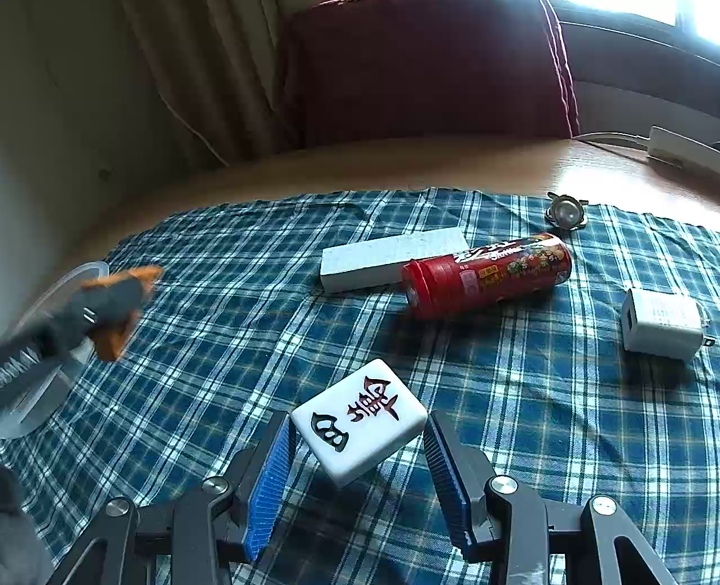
I need the actual distance from the surface at (x=308, y=509) to the wooden table at (x=417, y=163), not the on-screen one. (in centimeters) Answer in JSON.
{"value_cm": 33.3}
Which is nearer in depth, the wooden table at (x=417, y=163) or the plaid cloth at (x=557, y=439)? Answer in JSON.
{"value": "plaid cloth"}
I want the depth gap: how far behind the surface at (x=506, y=379) is the white box at (x=389, y=265) (centimeters)? Answer in JSON.
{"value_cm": 5.7}
The surface at (x=526, y=250): less than 30 centimetres from camera? Answer in JSON.
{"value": true}
I'm trying to figure out if the surface at (x=387, y=284) or the surface at (x=519, y=510) is closer to the camera. Which? Answer in JSON.
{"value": "surface at (x=519, y=510)"}
what depth is the surface at (x=308, y=509) at
(in centimeters) Answer in JSON.
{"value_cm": 11.9}
